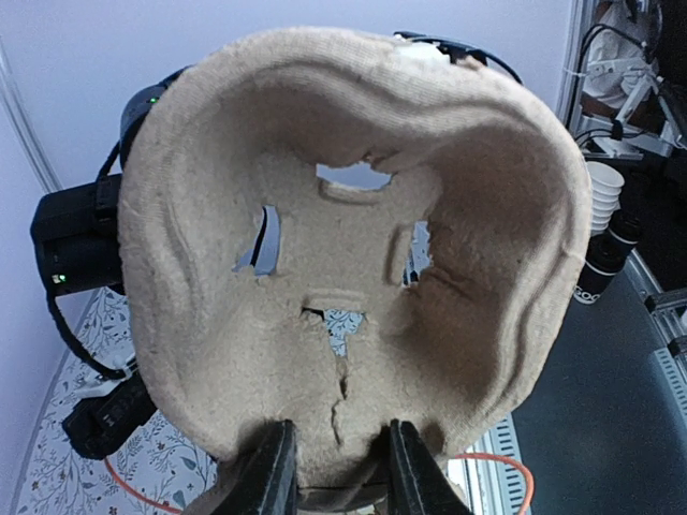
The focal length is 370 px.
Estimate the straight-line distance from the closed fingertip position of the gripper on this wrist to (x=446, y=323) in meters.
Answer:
0.045

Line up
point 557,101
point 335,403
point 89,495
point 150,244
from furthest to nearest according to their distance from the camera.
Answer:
point 557,101
point 89,495
point 335,403
point 150,244

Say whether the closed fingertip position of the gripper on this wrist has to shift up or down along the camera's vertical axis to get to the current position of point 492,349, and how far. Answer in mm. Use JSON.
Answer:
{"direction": "up", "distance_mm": 27}

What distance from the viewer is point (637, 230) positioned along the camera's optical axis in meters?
0.562

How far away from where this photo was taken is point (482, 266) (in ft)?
0.302

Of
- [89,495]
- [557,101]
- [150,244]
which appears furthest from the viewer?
[557,101]

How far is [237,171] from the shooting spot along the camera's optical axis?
8.2 cm

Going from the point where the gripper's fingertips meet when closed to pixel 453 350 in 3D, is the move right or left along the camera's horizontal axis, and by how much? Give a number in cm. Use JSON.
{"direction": "right", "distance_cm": 3.3}

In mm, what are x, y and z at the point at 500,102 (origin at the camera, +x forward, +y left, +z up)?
(61, -31, 29)

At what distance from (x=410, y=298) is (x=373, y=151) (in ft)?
0.184

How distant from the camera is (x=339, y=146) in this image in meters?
0.080

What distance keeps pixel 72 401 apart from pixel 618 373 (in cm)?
99.8

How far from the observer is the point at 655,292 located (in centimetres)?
58.6

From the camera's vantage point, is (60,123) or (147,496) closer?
(147,496)

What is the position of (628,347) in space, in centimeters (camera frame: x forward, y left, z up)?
(51.5, -53.0, -17.5)

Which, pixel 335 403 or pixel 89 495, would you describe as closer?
pixel 335 403

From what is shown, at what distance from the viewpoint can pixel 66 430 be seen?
12.9 centimetres

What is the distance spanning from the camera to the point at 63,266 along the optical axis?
7.54 inches

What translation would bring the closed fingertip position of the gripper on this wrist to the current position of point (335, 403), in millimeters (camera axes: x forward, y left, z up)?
(3, 2, 9)

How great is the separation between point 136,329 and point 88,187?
19.2 centimetres

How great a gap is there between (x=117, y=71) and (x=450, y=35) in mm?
545

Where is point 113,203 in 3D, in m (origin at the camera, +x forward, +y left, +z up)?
(0.197, 0.141, 0.030)

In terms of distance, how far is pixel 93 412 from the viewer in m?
0.131

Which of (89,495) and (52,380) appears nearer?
(89,495)

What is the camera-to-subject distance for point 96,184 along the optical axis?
20.7 centimetres

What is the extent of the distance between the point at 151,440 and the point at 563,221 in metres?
0.627

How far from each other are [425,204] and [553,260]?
0.137 ft
